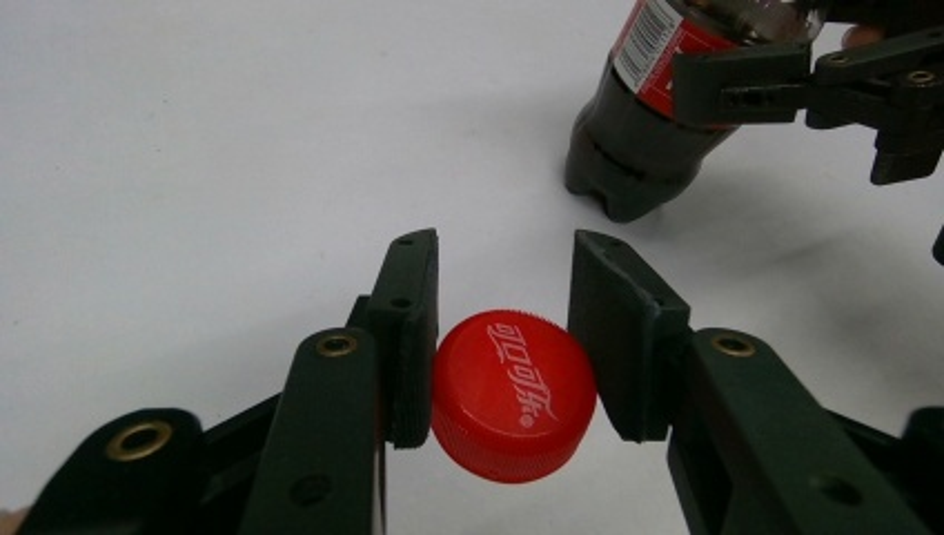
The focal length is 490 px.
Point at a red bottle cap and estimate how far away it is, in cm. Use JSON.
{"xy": [513, 395], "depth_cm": 8.8}
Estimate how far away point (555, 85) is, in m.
0.286
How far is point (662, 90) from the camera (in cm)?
18.1
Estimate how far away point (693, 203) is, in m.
0.260
